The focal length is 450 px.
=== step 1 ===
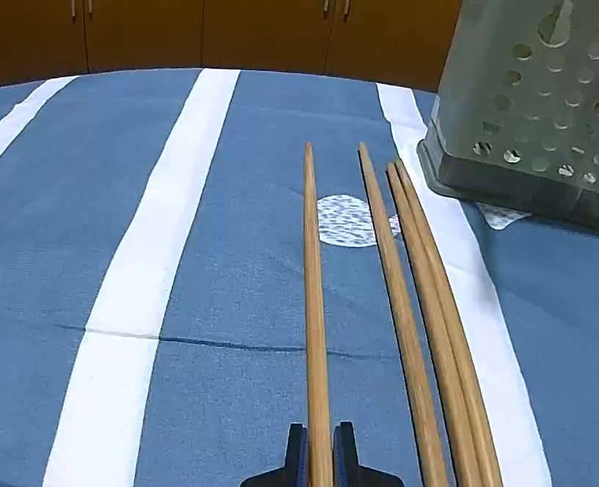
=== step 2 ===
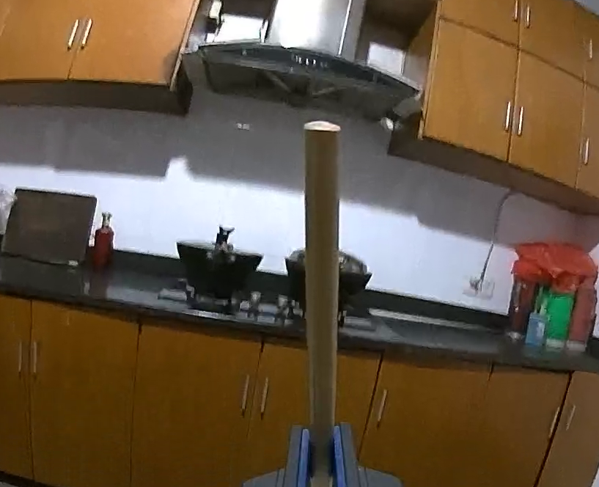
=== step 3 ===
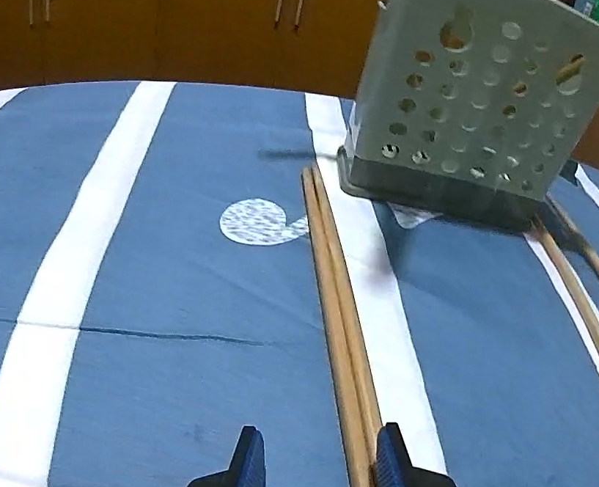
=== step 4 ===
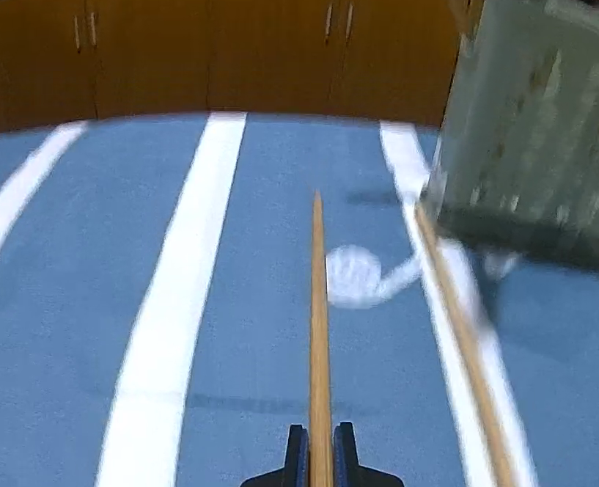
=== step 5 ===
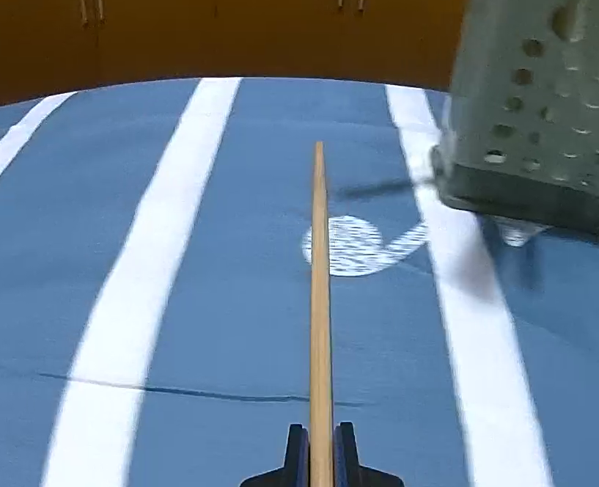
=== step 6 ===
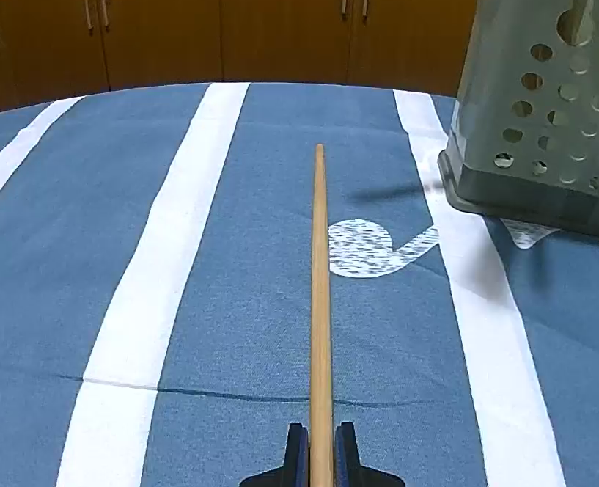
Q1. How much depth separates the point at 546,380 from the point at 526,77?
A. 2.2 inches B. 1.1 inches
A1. B.

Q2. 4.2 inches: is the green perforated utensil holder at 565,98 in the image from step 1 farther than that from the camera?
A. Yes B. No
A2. A.

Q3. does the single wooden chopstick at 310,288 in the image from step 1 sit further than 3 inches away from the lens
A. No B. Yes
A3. B.

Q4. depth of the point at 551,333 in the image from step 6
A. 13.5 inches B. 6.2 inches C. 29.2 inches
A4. B.

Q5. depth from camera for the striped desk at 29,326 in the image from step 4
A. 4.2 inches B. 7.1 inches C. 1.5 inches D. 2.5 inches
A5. B.

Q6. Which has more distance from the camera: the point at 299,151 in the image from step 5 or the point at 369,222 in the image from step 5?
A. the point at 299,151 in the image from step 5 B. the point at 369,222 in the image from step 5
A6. A.

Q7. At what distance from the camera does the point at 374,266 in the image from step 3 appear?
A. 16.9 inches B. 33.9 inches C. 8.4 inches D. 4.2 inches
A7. C.

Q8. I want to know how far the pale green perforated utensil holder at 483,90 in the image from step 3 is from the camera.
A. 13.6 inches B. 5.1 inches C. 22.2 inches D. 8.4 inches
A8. D.

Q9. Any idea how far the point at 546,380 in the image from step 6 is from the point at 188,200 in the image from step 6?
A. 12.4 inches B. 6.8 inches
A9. B.

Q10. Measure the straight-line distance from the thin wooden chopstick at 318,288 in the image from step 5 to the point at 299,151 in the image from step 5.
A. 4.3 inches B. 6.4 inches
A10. A.

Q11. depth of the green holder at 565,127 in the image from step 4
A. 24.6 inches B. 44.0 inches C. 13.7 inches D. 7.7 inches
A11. D.

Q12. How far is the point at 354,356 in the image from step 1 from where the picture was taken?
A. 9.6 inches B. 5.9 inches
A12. B.

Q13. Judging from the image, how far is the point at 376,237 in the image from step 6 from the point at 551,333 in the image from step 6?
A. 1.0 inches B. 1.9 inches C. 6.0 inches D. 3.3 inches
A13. D.

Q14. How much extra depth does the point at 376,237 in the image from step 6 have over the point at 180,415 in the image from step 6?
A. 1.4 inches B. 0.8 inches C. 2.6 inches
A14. C.

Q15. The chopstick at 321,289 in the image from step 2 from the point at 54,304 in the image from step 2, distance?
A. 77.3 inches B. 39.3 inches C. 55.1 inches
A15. C.

